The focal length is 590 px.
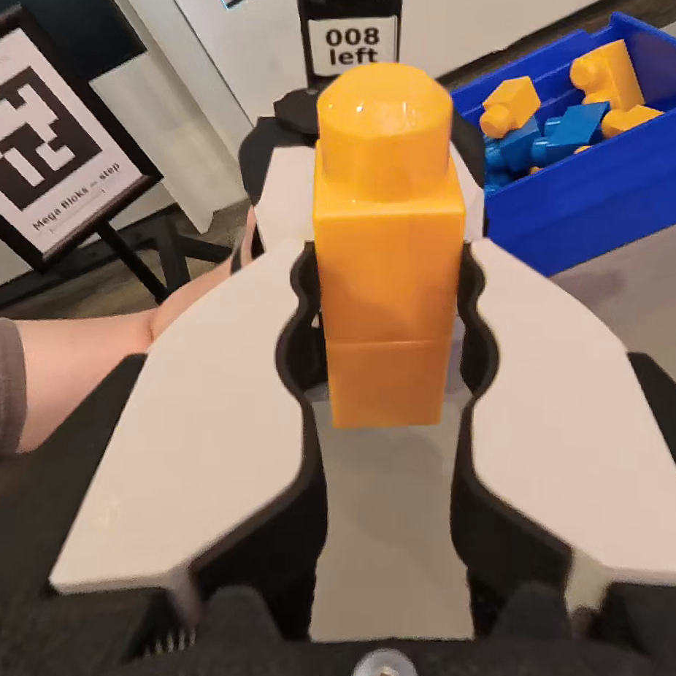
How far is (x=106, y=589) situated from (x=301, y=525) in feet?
0.071

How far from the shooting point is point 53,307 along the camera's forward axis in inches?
120.93

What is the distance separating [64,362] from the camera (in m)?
0.481

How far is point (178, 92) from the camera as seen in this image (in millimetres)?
2619

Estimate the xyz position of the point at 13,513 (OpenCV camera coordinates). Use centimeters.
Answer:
(-3.7, 2.0, 7.6)

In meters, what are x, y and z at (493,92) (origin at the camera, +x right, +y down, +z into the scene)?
(0.151, -0.237, 0.524)

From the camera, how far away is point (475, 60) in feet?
8.966

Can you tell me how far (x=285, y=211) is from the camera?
0.200m

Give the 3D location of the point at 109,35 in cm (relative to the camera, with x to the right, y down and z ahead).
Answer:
(-50.8, -69.8, 132.3)

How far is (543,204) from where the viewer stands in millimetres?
404

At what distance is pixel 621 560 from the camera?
6.4 cm

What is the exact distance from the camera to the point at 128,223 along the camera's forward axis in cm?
323.0

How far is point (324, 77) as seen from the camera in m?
0.269

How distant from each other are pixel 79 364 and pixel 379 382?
1.280 ft
